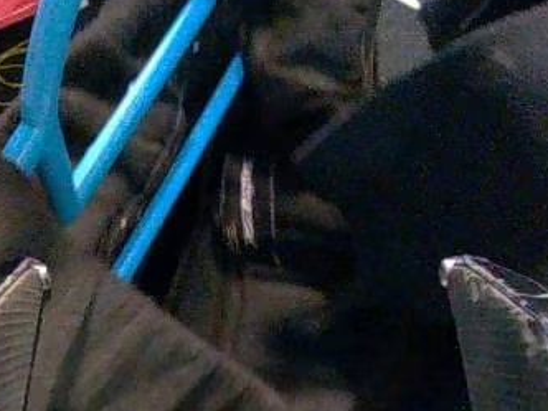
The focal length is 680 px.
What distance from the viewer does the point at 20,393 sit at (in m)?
0.092

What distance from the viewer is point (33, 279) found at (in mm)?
99

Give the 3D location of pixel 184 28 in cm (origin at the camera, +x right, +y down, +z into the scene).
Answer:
(-2.7, -5.2, 19.8)

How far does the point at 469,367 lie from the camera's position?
108 millimetres

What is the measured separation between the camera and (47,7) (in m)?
0.140

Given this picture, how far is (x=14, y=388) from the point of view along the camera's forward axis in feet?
0.295

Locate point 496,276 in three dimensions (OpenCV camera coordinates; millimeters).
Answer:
(32, 10, 103)

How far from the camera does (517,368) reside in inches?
3.63

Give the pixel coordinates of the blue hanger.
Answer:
[142, 23]

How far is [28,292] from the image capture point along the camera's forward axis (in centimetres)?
9.7

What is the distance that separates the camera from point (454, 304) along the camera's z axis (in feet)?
0.372
